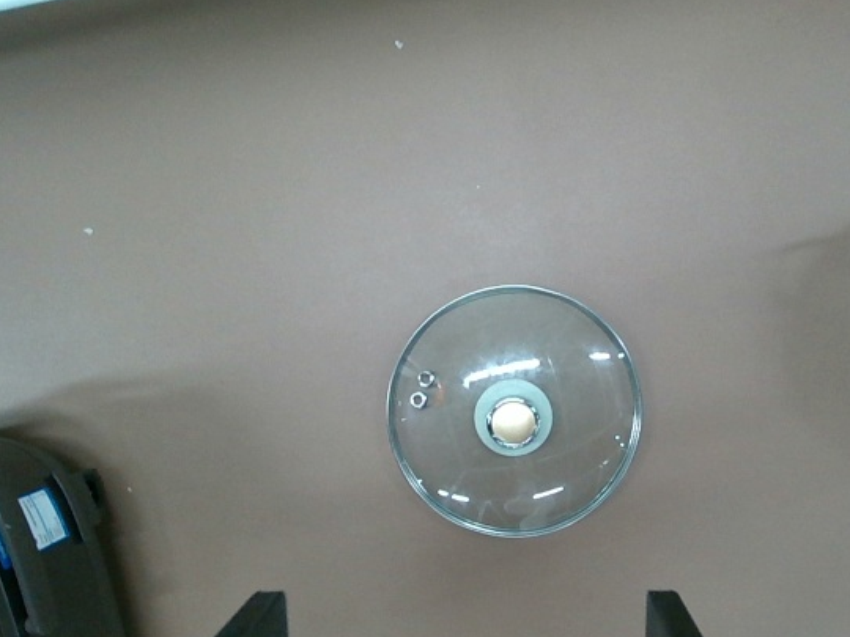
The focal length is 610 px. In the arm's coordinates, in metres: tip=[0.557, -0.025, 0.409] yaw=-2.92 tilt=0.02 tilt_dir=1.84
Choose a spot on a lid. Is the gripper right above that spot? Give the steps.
Lid: at (513, 400)
Where the gripper would land: (496, 398)
Error right in the picture: about 0.016 m
Error up in the picture: about -0.001 m
Picture right, in the arm's axes = (cos(yaw), sin(yaw)) = (cos(-2.92), sin(-2.92)) = (-0.976, -0.220)
Picture up, in the arm's axes = (-sin(yaw), cos(yaw)) = (0.220, -0.976)
Move = error right * picture right + error up * picture up = 0.016 * (-0.976, -0.220) + (-0.001) * (0.220, -0.976) = (-0.016, -0.003) m
Goal = tip + move = (0.557, -0.025) + (-0.016, -0.003) = (0.541, -0.028) m
Distance to move = sqrt((-0.016)^2 + (-0.003)^2) = 0.016 m
Lined up (within 0.02 m)? 0.016 < 0.02, so yes
